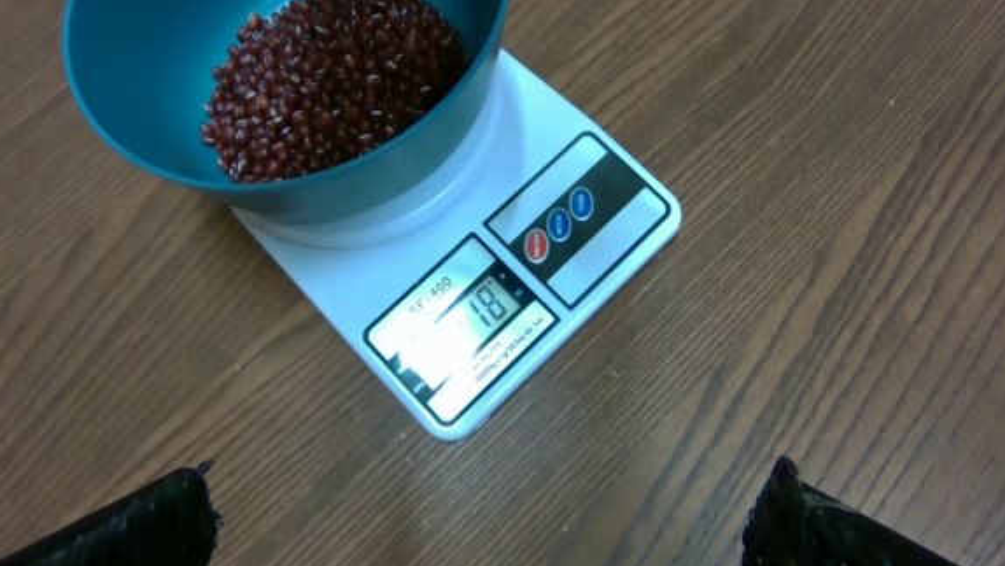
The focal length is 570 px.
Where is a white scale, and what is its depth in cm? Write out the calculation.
Location: (457, 281)
Edges: (341, 333), (583, 115)
Apparent span = √((583 − 341)² + (333 − 115)²) = 326 px
Real span ≈ 15.0 cm
Distance = focal length × real span ÷ apparent span = 570 × 15.0 ÷ 326 = 26.2 cm
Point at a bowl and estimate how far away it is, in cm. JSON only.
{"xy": [149, 34], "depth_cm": 23.8}
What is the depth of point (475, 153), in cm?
25.6
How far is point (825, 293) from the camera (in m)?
0.255
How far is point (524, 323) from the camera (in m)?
0.248
